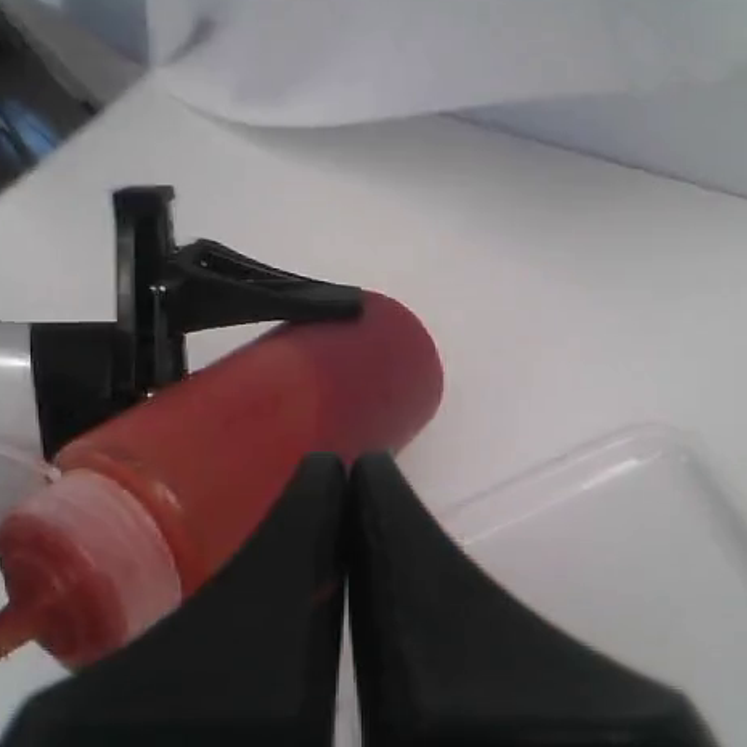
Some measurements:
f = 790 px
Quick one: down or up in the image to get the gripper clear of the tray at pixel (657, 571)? Up
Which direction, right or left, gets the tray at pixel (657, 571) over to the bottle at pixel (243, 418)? Left
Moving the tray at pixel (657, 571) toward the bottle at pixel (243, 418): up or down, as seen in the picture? Up
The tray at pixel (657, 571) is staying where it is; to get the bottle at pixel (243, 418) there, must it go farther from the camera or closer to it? Farther
